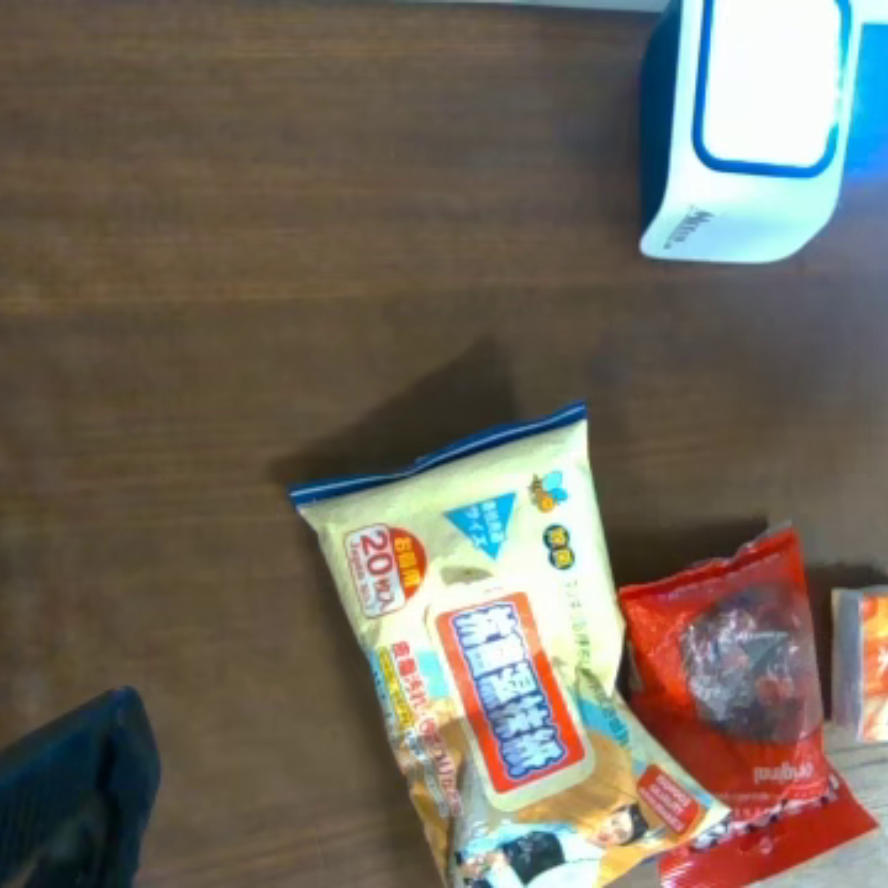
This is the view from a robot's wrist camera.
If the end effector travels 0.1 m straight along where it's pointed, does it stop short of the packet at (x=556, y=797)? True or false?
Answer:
True.
